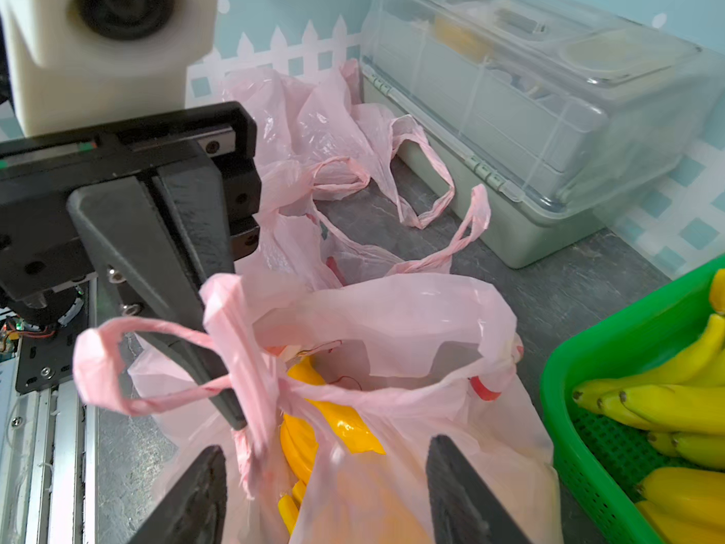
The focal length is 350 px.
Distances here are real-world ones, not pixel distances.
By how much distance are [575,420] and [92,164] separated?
1.460 ft

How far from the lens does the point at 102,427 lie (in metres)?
0.326

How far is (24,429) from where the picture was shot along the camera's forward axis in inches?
12.45

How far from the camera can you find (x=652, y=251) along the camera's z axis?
1.830 feet

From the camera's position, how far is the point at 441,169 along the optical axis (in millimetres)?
506

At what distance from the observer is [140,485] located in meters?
0.303

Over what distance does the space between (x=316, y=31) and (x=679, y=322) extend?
0.653 m

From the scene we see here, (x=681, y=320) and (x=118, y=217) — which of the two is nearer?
(x=118, y=217)

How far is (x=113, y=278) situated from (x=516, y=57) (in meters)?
0.433

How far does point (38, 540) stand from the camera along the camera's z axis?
27.0 centimetres

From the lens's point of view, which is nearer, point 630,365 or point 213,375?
point 213,375

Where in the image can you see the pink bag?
[396, 320]

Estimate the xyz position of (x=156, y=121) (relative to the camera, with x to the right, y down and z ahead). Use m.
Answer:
(-0.075, -0.051, 0.118)

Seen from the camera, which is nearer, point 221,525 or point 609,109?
point 221,525

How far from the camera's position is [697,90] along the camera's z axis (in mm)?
387

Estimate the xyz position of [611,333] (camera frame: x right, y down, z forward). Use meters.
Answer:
(0.218, 0.051, 0.336)

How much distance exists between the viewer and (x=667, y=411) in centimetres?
30.3

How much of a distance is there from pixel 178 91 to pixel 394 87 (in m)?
0.493
